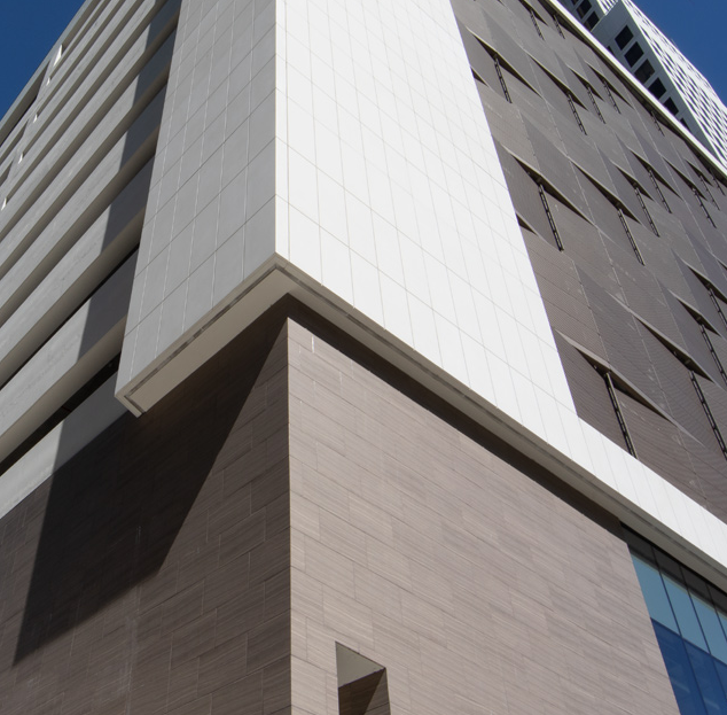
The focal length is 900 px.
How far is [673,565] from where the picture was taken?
18.0 metres

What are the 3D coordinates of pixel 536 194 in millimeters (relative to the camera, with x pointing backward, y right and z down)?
(-22089, 4058, -3931)

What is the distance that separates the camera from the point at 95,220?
22261 millimetres

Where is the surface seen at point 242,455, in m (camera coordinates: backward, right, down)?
(-11.56, -1.58, 1.25)

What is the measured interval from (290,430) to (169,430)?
3.12m

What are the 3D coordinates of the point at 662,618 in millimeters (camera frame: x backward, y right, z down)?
(-16440, 5013, 4412)

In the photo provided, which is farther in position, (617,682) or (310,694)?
(617,682)

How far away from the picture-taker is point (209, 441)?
40.6 ft

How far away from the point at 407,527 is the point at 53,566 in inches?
252

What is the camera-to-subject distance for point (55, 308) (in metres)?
21.6

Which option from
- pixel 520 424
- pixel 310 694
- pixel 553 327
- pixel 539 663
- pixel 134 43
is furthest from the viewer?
pixel 134 43

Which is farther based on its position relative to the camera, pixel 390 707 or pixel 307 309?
pixel 307 309

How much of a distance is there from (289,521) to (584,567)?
6.60m

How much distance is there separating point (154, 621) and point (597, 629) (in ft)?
22.2

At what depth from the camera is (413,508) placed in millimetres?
12126

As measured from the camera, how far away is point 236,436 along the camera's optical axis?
1185cm

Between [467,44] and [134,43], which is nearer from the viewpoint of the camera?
[467,44]

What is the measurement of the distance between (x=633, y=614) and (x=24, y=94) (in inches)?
1596

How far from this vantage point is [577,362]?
1824 cm

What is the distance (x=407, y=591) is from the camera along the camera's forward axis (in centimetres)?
1113

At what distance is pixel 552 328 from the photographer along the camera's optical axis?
18.0 m

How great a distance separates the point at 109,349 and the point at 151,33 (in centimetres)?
1355

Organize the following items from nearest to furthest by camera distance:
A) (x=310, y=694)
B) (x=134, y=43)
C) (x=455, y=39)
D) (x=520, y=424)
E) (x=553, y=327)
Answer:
1. (x=310, y=694)
2. (x=520, y=424)
3. (x=553, y=327)
4. (x=455, y=39)
5. (x=134, y=43)
